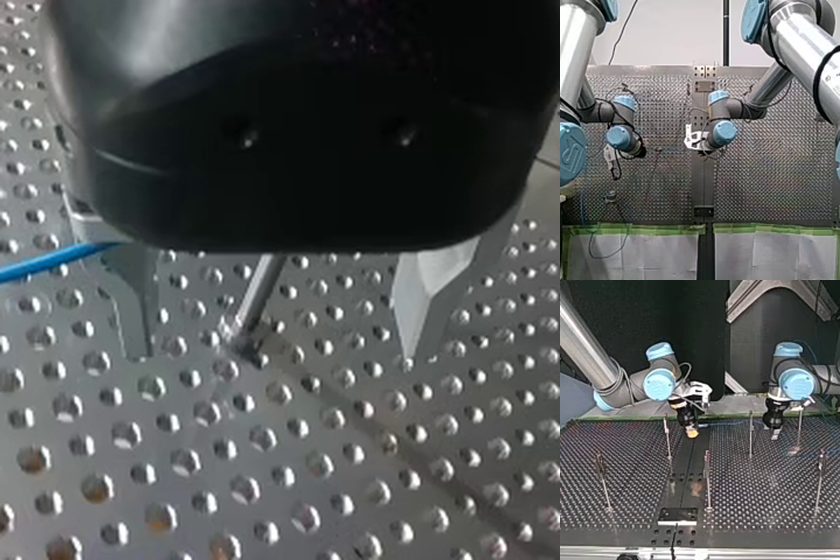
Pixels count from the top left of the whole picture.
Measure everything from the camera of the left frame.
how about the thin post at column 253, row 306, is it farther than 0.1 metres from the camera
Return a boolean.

True

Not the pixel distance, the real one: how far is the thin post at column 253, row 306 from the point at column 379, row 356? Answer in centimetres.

5.8 centimetres.

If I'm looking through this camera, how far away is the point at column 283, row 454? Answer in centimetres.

22.9 centimetres.

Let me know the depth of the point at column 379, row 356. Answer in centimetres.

27.3 centimetres.

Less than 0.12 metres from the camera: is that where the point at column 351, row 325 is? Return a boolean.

False

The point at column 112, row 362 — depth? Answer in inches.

9.1 inches.

